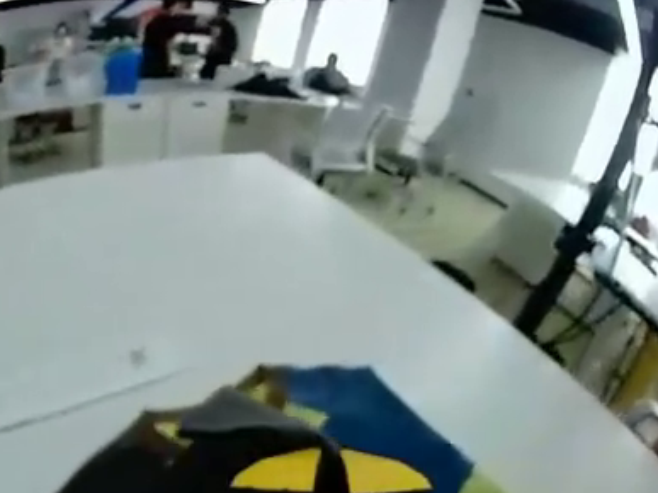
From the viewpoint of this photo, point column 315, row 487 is 7.8 centimeters away.
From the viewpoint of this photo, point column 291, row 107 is 268.0 centimeters away.
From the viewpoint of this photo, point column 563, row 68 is 343.8 centimeters away.
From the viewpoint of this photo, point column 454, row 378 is 37.5 centimeters away.
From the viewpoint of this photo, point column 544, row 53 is 355.6 centimeters away.
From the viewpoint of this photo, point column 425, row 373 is 37.2 centimeters away.
